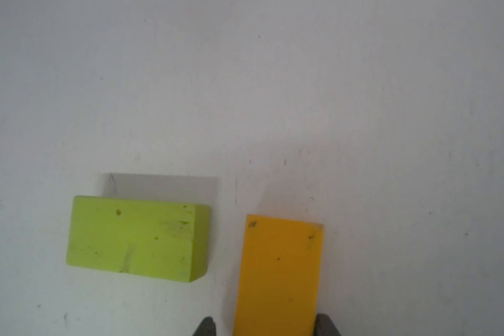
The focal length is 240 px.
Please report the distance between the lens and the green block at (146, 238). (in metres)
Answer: 0.10 m
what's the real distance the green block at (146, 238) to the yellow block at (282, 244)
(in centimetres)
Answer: 5 cm
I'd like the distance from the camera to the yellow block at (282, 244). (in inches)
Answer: 3 in
